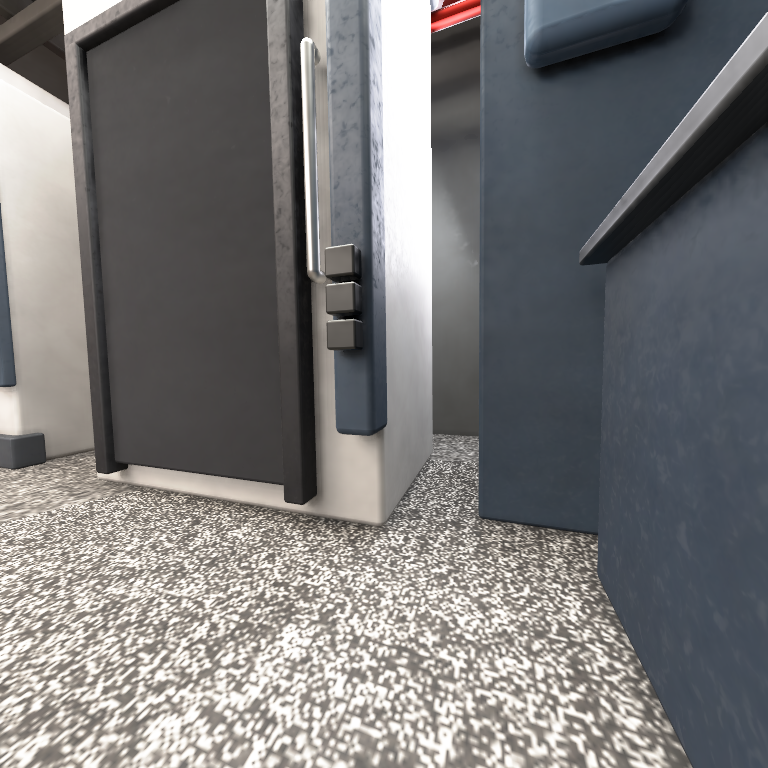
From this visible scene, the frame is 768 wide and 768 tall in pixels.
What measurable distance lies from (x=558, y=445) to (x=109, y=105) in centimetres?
256.8

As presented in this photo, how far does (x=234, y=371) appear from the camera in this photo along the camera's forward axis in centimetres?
134.8

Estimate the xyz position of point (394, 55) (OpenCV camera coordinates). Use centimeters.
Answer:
(4.5, -139.9, 131.6)

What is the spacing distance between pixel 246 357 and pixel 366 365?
582 mm

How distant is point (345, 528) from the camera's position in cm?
124.9

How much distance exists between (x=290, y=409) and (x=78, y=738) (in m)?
0.87

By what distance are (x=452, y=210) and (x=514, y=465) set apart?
2.38 m

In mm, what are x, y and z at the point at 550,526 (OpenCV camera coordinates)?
(652, 558, 1210)

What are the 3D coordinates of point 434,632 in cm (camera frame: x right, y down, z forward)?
(12.4, 61.0, 75.9)

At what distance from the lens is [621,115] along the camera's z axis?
1.05 metres

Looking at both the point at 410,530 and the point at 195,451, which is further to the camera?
the point at 195,451

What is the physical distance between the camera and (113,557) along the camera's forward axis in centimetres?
107.9

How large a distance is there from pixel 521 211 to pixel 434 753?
1500 mm

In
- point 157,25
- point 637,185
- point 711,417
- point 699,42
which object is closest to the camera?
point 711,417

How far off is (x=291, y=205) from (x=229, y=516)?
1.31 meters

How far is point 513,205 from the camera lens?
118.1 cm

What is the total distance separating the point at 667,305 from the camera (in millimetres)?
560

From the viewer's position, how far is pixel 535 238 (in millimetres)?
1163

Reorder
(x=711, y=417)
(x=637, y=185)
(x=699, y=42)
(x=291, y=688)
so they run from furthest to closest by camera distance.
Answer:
(x=699, y=42), (x=291, y=688), (x=637, y=185), (x=711, y=417)

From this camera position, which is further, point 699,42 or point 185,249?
point 185,249

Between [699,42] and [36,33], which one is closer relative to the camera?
[699,42]

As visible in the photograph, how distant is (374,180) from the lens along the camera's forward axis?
1.08m

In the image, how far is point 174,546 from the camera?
44.90 inches
